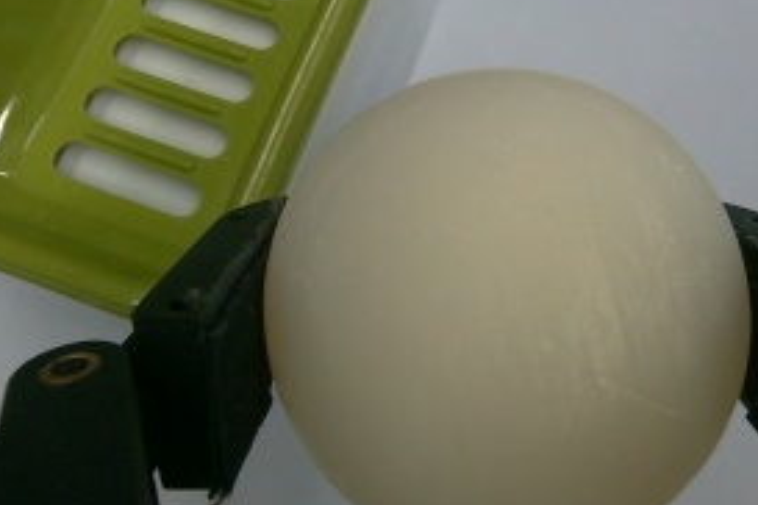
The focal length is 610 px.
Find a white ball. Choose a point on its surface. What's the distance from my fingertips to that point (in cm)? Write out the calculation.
Where the fingertips would meet: pixel (490, 240), depth ≈ 11.4 cm
White ball: pixel (509, 298), depth ≈ 7.1 cm
Ahead = object depth − fingertip depth = 7.1 − 11.4 = -4.3 cm
Right of the fingertips ≈ -0.1 cm
Down from the fingertips ≈ 0.4 cm
Distance = √(ahead² + right² + down²) = √((-4.3)² + (-0.1)² + 0.4²) = 4.3 cm
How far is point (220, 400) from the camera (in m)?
0.07
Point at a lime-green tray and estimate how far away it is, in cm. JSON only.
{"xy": [101, 106], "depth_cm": 17.0}
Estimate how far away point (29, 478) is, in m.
0.05
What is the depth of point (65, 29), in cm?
16.8
